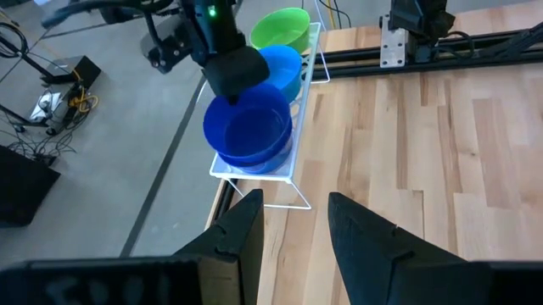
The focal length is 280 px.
Input: Guess how far the spot at pixel [151, 248] is from the lens. Use m. Digits only.
Output: 1.60
Input: If I'm looking through this camera, how far away is the spot at pixel [354, 144], in m? Digits only.
Output: 0.55
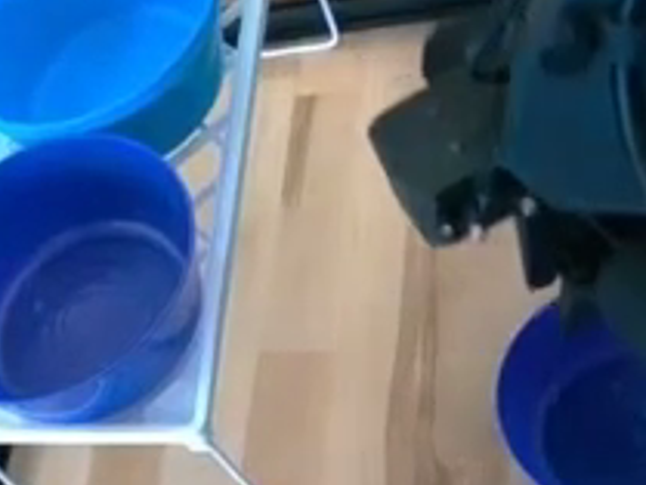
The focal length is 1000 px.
Input: Guess how far the spot at pixel [245, 118] is from the lens. Use m. Digits only.
Output: 0.44
Input: If I'm looking through this camera, how far away is the spot at pixel [567, 94], in m? Digits only.
Output: 0.29
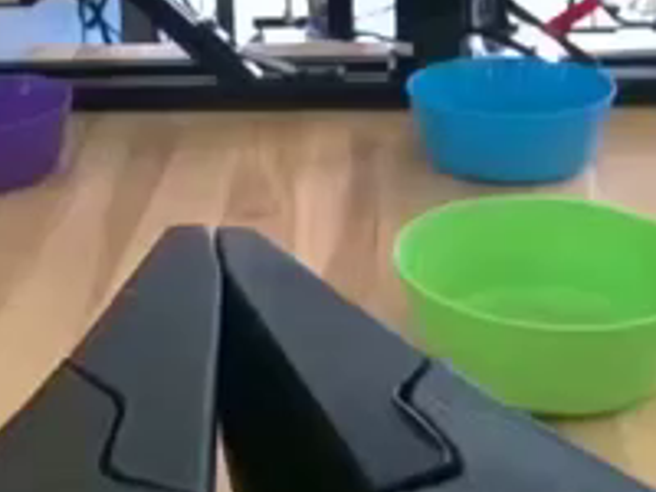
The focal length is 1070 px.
Input: Guess how far the spot at pixel [100, 231] is from the lens. Use m. Digits only.
Output: 0.59
Input: If I'm looking through this camera, how far away is the spot at pixel [277, 165], in m? Digits only.
Output: 0.68
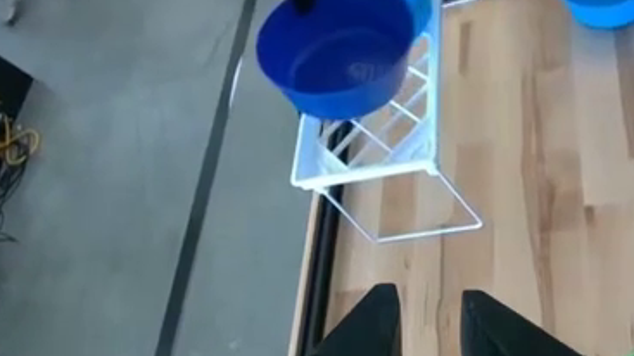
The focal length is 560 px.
Input: Guess how far the spot at pixel [92, 301] is from the lens. Use m. Digits only.
Output: 2.17
Input: If I'm looking through this camera, how far away is the spot at pixel [199, 101], in m? Digits only.
Output: 2.42
